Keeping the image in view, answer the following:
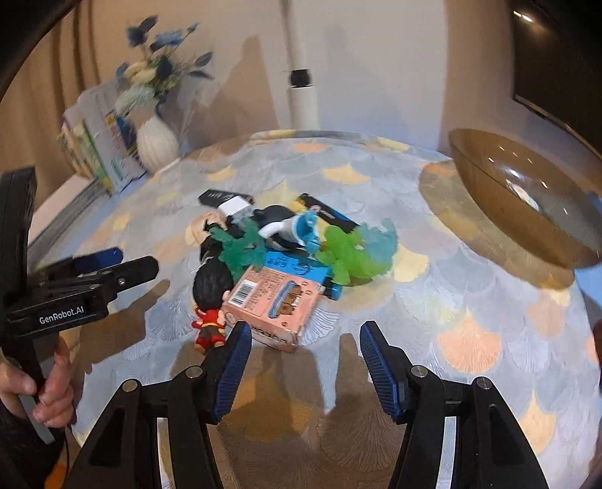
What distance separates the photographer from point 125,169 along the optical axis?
416mm

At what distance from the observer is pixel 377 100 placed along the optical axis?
0.33m

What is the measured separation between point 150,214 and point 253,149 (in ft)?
0.64

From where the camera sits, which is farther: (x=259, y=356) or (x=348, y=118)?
(x=348, y=118)

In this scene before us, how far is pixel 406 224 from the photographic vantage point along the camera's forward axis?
0.668 feet

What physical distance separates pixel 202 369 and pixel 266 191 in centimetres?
22.5

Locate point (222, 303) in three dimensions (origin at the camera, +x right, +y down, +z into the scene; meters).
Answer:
(-0.054, 0.025, 0.146)

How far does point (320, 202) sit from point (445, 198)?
0.15 m

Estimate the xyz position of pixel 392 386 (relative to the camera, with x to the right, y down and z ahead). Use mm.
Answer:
(30, 41, 67)

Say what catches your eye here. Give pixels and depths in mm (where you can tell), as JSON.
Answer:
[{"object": "pink box", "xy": [277, 307], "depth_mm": 139}, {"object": "brown glass bowl", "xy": [527, 196]}, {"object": "red-suited figurine", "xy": [209, 301], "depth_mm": 146}]

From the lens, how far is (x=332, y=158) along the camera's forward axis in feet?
0.95

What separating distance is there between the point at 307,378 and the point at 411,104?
44.3cm

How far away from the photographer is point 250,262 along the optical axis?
16.4 centimetres

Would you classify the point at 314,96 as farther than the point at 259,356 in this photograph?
Yes

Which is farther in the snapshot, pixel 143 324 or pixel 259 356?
pixel 143 324

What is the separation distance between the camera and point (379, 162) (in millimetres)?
288

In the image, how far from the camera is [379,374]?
0.08 metres

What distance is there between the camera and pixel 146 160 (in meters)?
0.37
